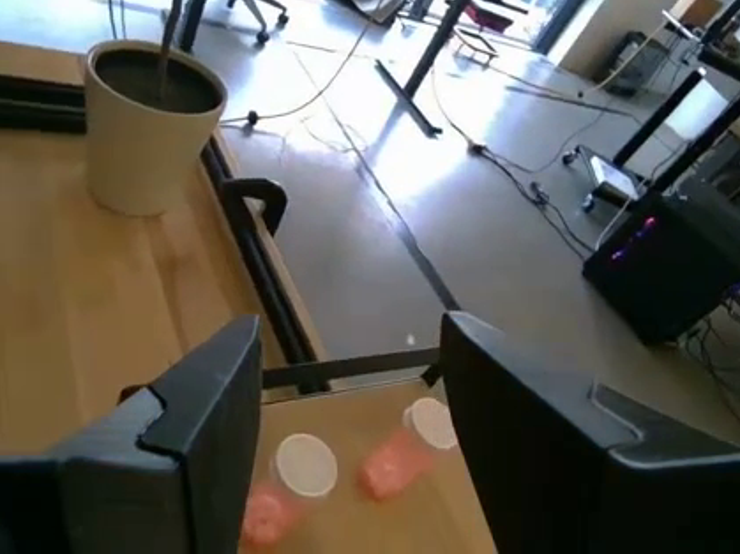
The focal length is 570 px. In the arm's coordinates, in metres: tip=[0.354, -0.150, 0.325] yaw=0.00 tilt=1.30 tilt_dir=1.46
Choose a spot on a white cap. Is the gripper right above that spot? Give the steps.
White cap: pixel (304, 463)
Going straight down, the gripper lands: below the image
Error right in the image ~ 0.039 m
Error up in the image ~ 0.051 m
Image right, in the arm's axes = (cos(yaw), sin(yaw)) = (cos(0.00), sin(0.00)) = (1.000, 0.000)
Image up, in the arm's axes = (-sin(yaw), cos(yaw)) = (0.000, 1.000)
Move = error right * image right + error up * image up = 0.039 * (1.000, 0.000) + 0.051 * (0.000, 1.000) = (0.039, 0.051) m
Target = tip + move = (0.354, -0.150) + (0.039, 0.051) = (0.393, -0.099) m
Distance to move = sqrt(0.039**2 + 0.051**2) = 0.064 m
Lined up (within 0.02 m)? 0.064 >= 0.02, so no
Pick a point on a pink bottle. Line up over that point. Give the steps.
Pink bottle: pixel (407, 454)
Going straight down, the gripper lands: below the image
Error right in the image ~ 0.100 m
Error up in the image ~ 0.079 m
Image right, in the arm's axes = (cos(yaw), sin(yaw)) = (cos(0.00), sin(0.00)) = (1.000, 0.000)
Image up, in the arm's axes = (-sin(yaw), cos(yaw)) = (0.000, 1.000)
Move = error right * image right + error up * image up = 0.100 * (1.000, 0.000) + 0.079 * (0.000, 1.000) = (0.100, 0.079) m
Target = tip + move = (0.354, -0.150) + (0.100, 0.079) = (0.454, -0.071) m
Distance to move = sqrt(0.100**2 + 0.079**2) = 0.127 m
Lined up already (within 0.02 m)? 0.127 >= 0.02, so no
